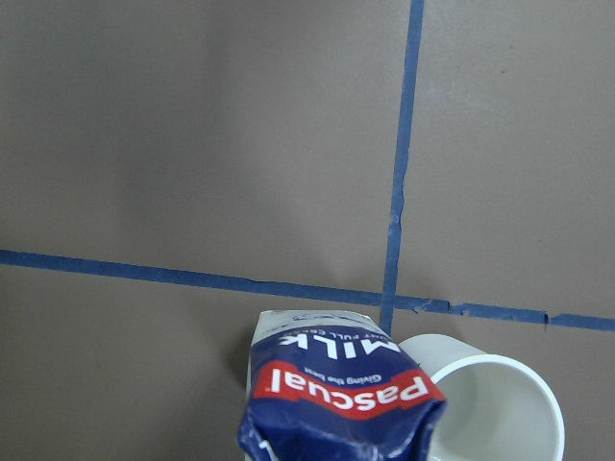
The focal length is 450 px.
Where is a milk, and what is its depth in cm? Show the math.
Position in the image: (341, 400)
Edges: (247, 385), (435, 385)
Size in pixels = 435 - 247 = 188 px
True size ≈ 7.1 cm
Depth = focal length × true size / size in pixels = 450 × 7.1 / 188 = 17.0 cm
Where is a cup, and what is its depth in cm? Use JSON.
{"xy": [491, 408], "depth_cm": 30.0}
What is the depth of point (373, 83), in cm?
33.3
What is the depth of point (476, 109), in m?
0.341
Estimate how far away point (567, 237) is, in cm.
34.6
